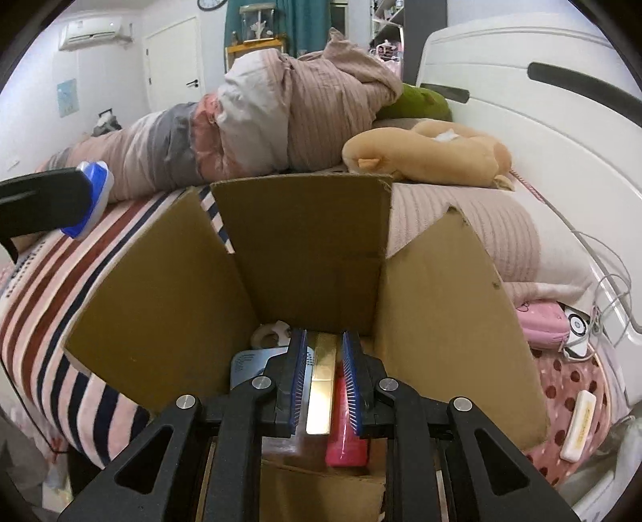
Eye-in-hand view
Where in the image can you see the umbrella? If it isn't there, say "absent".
absent
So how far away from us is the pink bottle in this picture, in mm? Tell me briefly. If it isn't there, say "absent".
Roughly 156 millimeters from the viewpoint.
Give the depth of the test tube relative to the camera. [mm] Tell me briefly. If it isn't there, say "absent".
absent
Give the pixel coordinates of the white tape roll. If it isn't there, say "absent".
x=271, y=330
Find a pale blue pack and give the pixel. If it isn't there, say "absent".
x=253, y=361
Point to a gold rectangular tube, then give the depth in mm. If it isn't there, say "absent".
x=323, y=385, 196 millimeters
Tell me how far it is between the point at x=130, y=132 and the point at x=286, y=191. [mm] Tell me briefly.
712 millimeters
